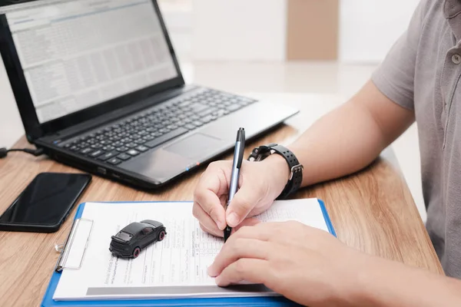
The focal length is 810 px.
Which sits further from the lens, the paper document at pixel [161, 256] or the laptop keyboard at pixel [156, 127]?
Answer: laptop keyboard
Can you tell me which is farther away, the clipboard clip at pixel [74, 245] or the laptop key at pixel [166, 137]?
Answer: laptop key
